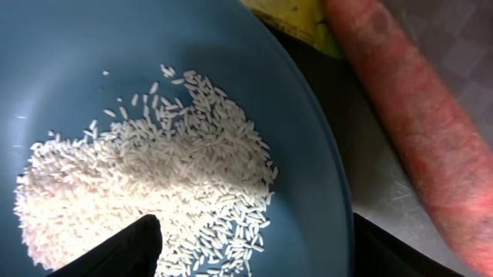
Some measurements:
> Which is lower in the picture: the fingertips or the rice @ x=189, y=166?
the fingertips
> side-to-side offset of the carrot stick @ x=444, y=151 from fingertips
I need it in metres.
right: 0.068 m
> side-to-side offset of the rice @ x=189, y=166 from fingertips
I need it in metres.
left: 0.028 m
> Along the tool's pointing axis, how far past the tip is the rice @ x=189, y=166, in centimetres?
3.2 cm
